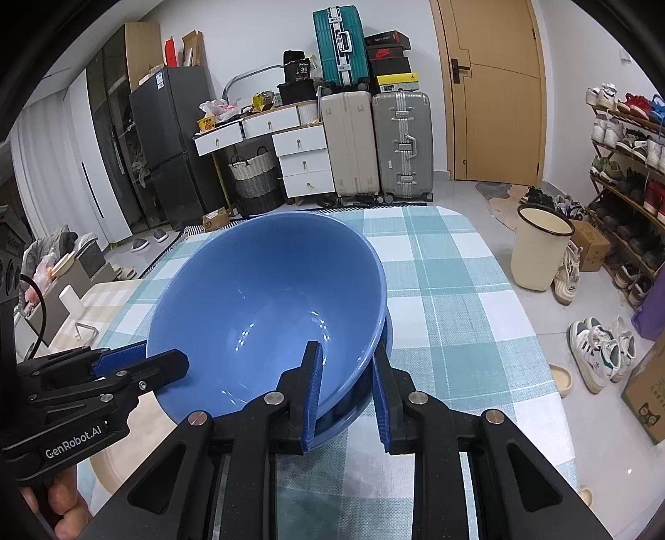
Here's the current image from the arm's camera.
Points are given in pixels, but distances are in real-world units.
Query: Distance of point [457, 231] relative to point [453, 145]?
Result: 2.06 m
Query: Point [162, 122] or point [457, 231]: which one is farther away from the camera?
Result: point [162, 122]
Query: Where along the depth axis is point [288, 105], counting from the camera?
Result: 1.42 m
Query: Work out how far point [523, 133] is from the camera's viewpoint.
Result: 1.66 m
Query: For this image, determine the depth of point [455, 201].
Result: 1.73 m
